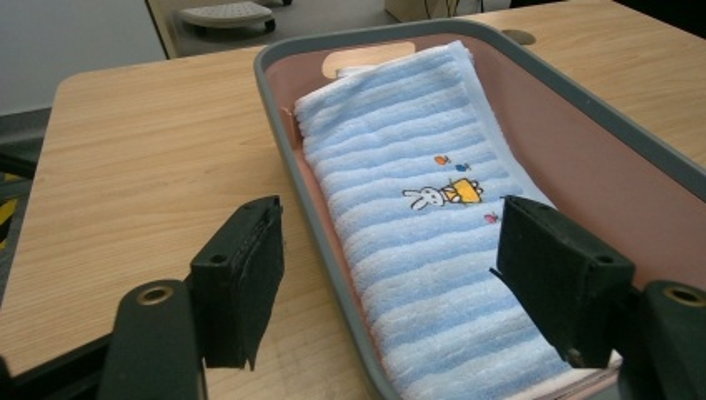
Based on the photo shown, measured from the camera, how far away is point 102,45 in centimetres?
113.4

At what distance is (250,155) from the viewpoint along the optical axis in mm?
311

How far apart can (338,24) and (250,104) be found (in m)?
1.689

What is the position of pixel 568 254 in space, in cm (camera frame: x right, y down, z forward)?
(4.5, 1.1, 7.6)

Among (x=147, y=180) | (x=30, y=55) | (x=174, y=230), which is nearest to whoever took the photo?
(x=174, y=230)

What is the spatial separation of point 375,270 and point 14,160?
1.270 metres

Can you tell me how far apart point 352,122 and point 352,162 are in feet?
0.146

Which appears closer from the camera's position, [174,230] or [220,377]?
[220,377]

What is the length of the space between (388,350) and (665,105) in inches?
16.23

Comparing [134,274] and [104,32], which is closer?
[134,274]

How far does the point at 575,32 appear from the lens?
0.503 m

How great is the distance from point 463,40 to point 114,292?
1.039 ft

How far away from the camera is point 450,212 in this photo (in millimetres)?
245

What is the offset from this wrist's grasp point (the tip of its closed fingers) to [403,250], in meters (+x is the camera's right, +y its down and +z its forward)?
(0.021, 0.023, 0.108)

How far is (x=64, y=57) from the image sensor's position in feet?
3.620

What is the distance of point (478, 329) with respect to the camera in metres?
0.191

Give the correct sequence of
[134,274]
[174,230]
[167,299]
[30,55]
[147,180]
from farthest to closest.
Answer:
1. [30,55]
2. [147,180]
3. [174,230]
4. [134,274]
5. [167,299]

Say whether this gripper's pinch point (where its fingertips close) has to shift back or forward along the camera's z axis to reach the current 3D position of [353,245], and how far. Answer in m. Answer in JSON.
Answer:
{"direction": "forward", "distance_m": 0.110}

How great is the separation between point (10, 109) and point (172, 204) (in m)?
1.298

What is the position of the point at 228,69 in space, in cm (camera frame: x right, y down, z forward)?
(-14.2, -14.9, 41.0)

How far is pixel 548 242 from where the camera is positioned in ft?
0.269

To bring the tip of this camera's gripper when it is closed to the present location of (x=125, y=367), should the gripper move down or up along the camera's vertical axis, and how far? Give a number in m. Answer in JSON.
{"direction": "down", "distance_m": 0.016}

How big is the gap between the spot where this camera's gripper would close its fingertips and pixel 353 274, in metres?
0.107

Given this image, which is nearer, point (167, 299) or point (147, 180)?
point (167, 299)

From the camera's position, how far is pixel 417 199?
25.0 cm

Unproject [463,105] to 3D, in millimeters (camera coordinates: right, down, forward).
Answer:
(91, -78, 297)

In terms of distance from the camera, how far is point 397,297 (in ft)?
0.658
